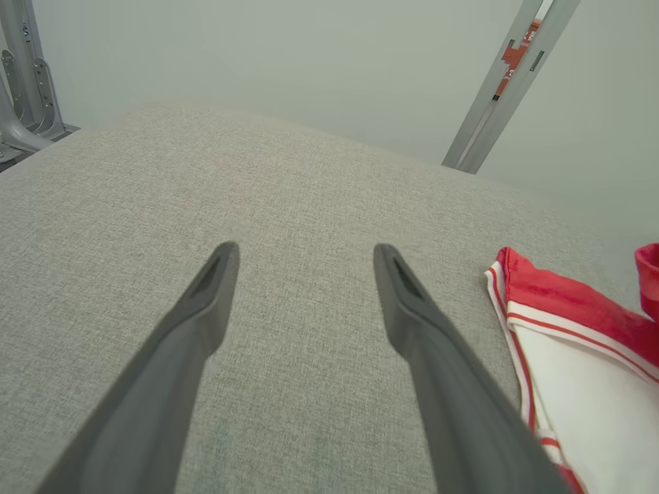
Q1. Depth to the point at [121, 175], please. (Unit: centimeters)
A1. 27.0 centimeters

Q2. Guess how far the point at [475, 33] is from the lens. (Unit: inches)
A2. 23.4 inches

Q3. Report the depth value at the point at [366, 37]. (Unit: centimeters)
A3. 61.3 centimeters

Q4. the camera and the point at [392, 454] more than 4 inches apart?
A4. yes

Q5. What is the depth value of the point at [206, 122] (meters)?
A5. 0.379 meters

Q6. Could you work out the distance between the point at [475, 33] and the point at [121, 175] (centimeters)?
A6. 62.9 centimeters

